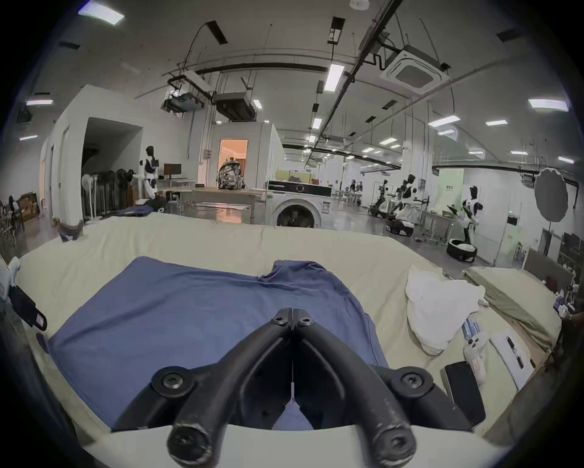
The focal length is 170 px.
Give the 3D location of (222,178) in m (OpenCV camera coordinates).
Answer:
(-0.636, -0.505, 1.448)

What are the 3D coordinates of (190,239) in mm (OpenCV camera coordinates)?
(-439, 24, 665)

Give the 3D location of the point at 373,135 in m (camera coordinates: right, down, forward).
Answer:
(3.920, -4.758, 6.899)

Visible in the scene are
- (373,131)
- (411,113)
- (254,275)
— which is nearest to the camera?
(254,275)

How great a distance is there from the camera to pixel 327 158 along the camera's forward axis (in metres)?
7.25

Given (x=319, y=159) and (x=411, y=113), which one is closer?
(x=411, y=113)

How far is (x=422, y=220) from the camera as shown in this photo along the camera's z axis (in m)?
4.88

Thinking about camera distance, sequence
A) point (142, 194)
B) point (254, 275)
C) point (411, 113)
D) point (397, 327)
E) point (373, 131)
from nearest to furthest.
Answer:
1. point (397, 327)
2. point (254, 275)
3. point (142, 194)
4. point (411, 113)
5. point (373, 131)

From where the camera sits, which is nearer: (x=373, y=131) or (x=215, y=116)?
(x=215, y=116)

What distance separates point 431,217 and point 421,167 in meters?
2.74

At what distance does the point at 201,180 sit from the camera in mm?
5645

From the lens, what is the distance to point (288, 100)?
6287 millimetres

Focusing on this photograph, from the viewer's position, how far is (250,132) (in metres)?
5.69

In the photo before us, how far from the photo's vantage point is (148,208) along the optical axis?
98.8 centimetres

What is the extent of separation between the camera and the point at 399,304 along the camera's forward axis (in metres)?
0.39

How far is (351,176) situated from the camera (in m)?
7.24

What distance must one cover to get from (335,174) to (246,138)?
4102mm

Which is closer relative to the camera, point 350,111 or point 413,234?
point 413,234

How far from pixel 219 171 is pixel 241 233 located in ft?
3.24

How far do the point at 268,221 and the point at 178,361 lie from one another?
4.701ft

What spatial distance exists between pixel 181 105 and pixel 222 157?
2.73m

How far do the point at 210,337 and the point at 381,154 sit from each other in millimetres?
9024

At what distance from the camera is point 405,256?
735mm
